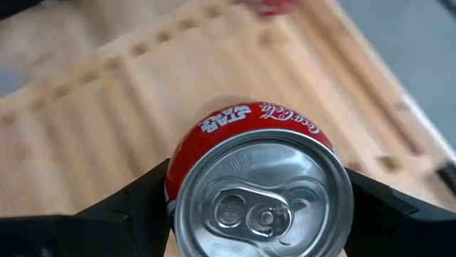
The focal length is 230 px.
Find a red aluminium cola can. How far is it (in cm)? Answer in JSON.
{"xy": [260, 189], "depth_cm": 6.9}
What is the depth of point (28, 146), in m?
0.209
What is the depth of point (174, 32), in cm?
22.9
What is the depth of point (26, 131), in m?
0.213
